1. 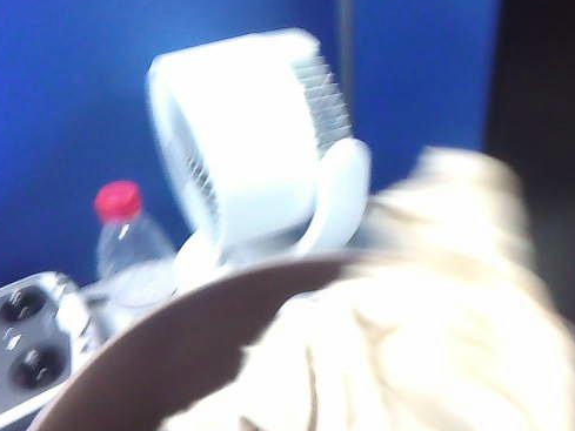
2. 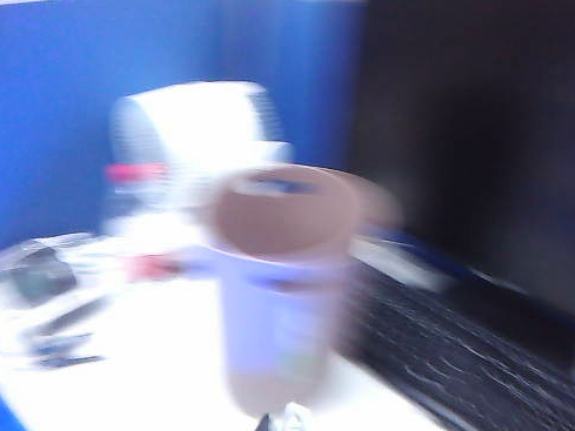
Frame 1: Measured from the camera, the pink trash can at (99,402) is 7.9 inches away.
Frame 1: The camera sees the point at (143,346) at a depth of 8.5 inches.
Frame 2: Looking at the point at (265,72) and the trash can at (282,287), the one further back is the point at (265,72).
